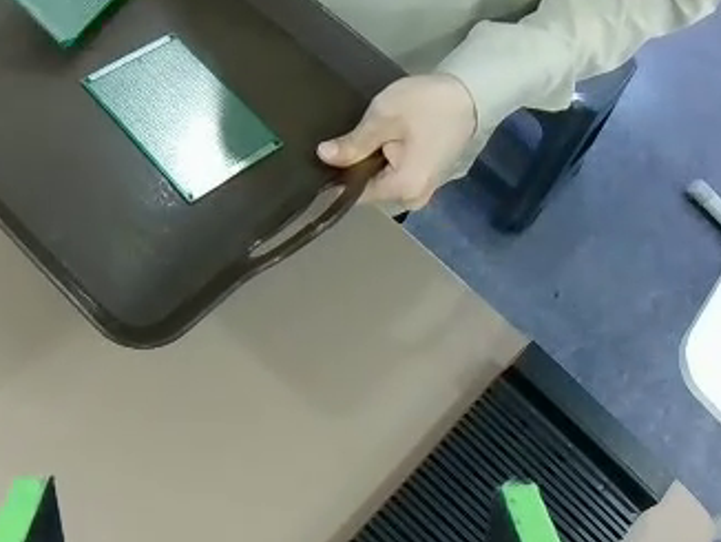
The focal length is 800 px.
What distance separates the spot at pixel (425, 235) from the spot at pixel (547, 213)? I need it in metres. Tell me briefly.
Estimated: 0.32 metres.
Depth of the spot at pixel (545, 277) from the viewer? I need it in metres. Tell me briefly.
Roughly 1.77 metres.
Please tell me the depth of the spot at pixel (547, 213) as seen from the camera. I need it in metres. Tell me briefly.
Depth: 1.84 metres.
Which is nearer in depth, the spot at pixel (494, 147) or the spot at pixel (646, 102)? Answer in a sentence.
The spot at pixel (494, 147) sits closer.
